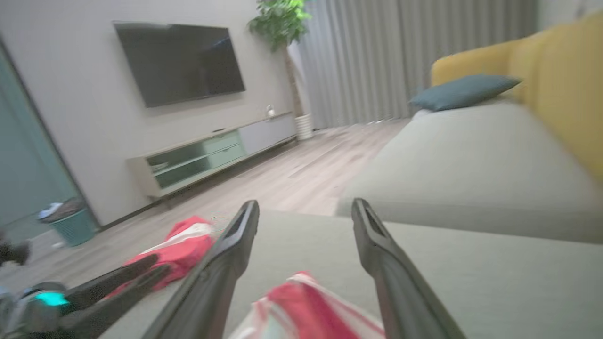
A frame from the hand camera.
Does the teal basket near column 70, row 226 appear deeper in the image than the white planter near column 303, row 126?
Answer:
No.
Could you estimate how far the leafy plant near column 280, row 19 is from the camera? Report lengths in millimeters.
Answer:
Roughly 2934 mm.
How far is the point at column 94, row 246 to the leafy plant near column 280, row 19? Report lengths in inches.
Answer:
It comes to 124.7 in.
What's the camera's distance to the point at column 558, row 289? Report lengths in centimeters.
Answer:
Its depth is about 22.0 cm.
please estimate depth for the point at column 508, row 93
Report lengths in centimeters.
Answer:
That's 142.7 cm.
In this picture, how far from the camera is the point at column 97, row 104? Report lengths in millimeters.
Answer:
It's about 1870 mm away.
